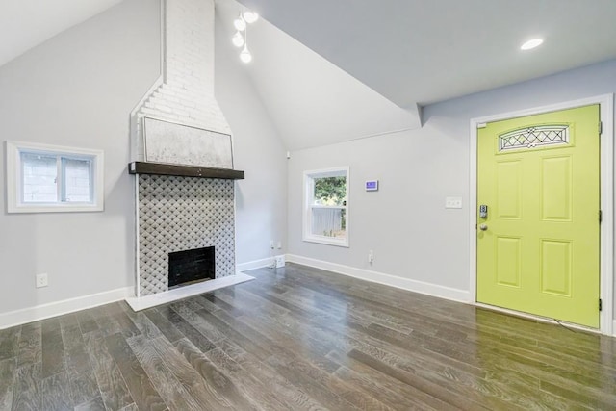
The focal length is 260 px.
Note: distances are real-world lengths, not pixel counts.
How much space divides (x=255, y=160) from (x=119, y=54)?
2.33m

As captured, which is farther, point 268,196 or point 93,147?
point 268,196

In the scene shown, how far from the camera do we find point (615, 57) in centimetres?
234

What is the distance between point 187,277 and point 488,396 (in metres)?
3.79

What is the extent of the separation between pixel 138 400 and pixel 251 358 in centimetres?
77

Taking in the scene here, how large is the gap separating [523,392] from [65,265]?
4364mm

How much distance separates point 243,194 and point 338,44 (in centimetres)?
311

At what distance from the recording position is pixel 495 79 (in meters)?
2.73

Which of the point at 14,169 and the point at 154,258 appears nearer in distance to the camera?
the point at 14,169

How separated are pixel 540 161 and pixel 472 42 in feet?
5.18

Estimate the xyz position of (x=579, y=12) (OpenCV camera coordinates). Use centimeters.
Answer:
(182, -130, 173)

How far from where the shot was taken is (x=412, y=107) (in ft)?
11.2

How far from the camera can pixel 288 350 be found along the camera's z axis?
2.20m

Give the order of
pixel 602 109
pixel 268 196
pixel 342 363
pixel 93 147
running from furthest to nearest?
1. pixel 268 196
2. pixel 93 147
3. pixel 602 109
4. pixel 342 363

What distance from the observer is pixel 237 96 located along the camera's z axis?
4.48m

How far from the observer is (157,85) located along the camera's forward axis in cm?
351

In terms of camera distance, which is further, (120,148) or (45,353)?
(120,148)

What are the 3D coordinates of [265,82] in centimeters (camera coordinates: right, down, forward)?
(-75, -215, 450)

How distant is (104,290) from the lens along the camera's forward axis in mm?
3158

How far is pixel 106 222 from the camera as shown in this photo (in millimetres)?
3170

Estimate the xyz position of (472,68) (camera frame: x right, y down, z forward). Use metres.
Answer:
(1.59, -1.32, 2.50)

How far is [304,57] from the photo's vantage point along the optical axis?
374 cm

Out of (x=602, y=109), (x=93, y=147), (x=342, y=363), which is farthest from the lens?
(x=93, y=147)
